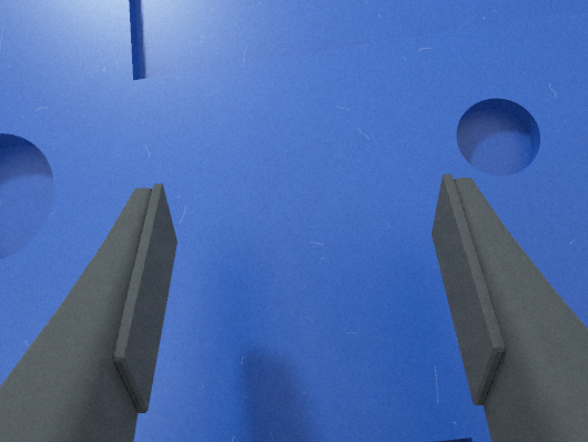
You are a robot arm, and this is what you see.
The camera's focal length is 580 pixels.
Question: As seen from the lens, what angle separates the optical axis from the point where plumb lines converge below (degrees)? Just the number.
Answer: 11

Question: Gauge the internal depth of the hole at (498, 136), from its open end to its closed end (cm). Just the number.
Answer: 0.6

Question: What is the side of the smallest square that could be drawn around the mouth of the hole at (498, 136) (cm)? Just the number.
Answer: 1.7

